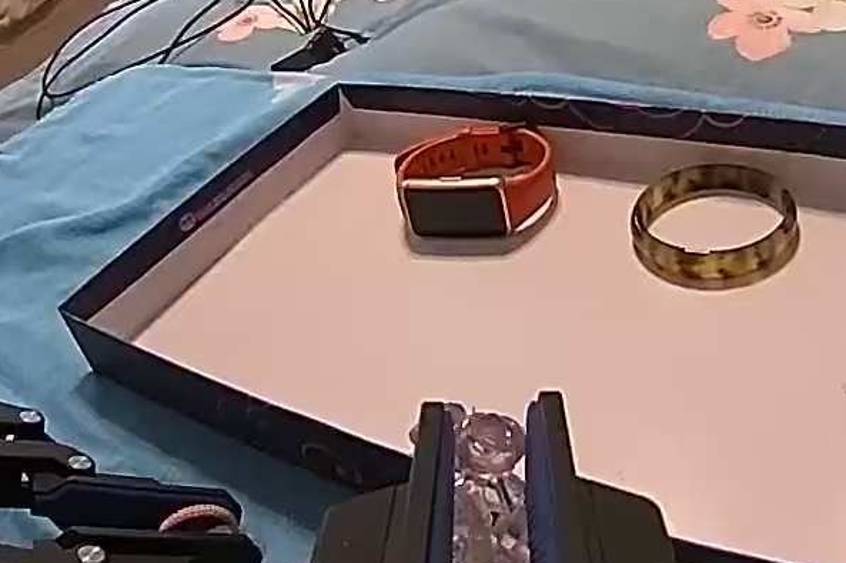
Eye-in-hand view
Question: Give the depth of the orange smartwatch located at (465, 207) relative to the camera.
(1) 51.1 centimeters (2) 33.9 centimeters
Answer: 2

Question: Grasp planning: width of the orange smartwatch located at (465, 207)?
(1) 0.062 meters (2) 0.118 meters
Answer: 1

